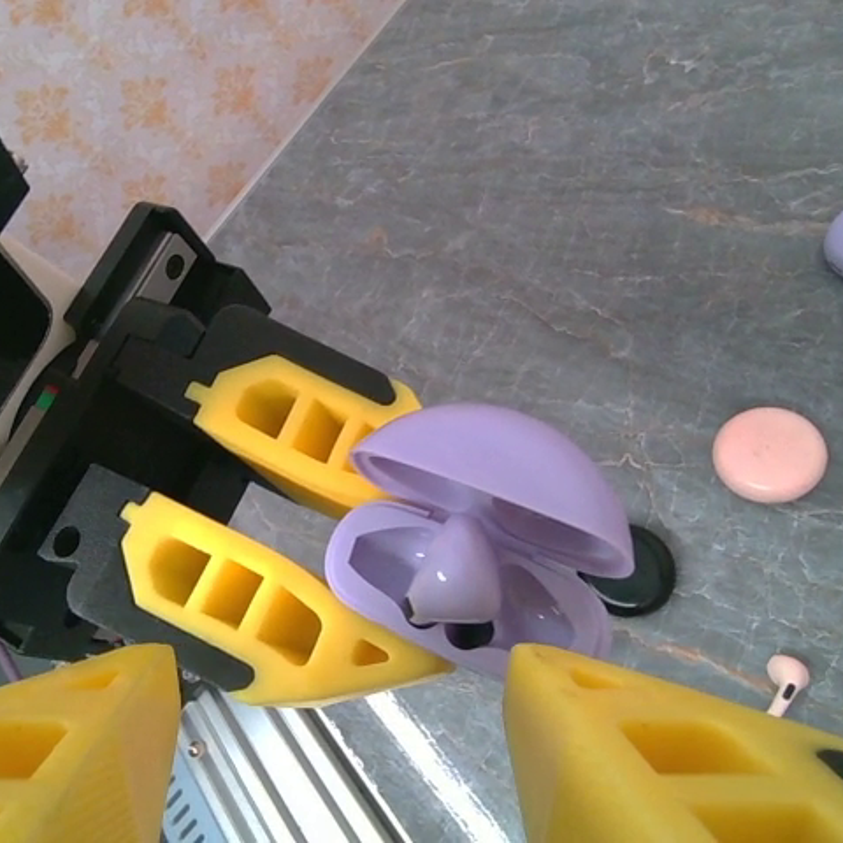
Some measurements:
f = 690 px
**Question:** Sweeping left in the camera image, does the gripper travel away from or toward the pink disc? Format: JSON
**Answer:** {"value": "away from"}

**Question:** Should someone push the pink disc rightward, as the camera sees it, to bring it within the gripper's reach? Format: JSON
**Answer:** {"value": "no"}

